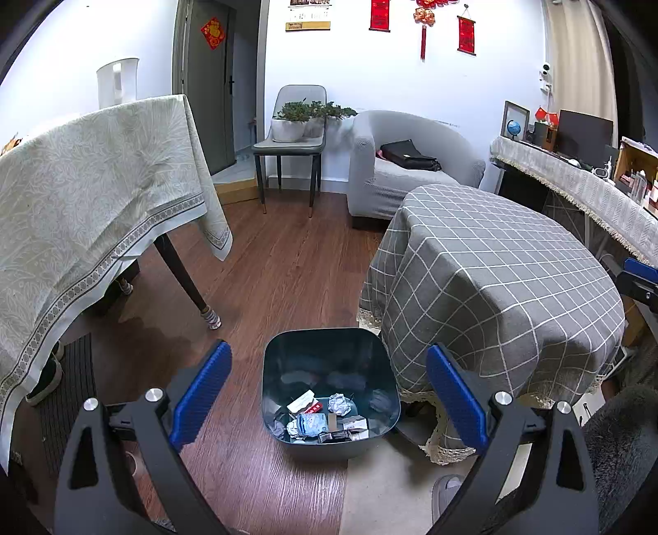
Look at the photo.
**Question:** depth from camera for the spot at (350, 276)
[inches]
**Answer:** about 42.6 inches

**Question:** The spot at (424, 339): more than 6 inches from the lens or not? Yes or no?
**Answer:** yes

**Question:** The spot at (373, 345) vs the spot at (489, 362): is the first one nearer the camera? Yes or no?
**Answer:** no

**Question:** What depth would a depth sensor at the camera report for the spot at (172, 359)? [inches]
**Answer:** about 27.2 inches

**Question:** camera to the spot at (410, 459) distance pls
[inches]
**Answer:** about 19.4 inches

